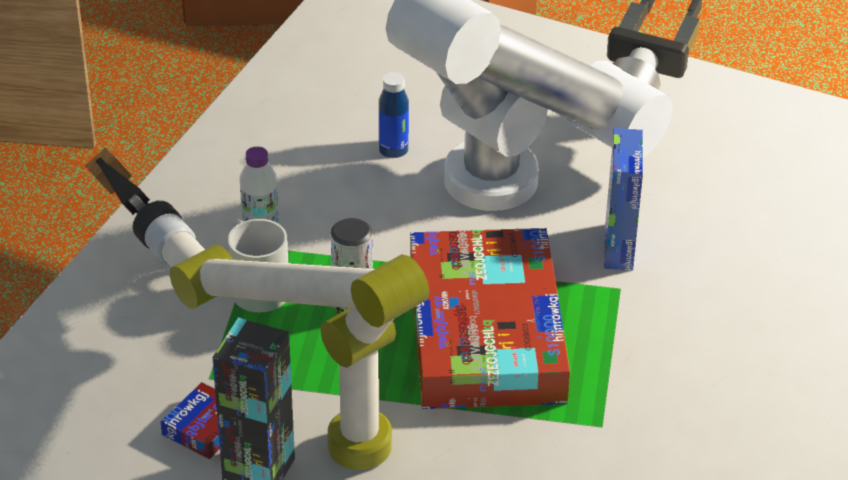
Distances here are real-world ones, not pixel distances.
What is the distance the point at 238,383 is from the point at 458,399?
0.337 metres

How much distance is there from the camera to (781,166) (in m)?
2.946

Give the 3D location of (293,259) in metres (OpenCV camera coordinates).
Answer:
(-0.176, 0.026, 2.786)

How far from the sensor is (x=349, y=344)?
235.7cm

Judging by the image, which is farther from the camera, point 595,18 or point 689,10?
point 595,18

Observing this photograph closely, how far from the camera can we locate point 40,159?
3.911 meters

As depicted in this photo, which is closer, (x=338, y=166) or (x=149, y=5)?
(x=338, y=166)

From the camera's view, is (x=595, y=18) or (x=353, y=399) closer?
(x=353, y=399)

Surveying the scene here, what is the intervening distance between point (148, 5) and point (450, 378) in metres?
1.966

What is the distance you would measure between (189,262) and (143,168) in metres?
1.362

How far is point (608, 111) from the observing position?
110.48 inches

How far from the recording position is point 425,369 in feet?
8.366

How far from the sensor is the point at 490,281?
267.2 cm

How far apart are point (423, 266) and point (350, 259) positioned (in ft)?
0.374

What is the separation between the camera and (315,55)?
313.6cm

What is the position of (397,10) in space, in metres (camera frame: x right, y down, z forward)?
(-0.034, -0.292, 2.635)

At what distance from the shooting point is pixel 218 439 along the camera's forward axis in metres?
2.510
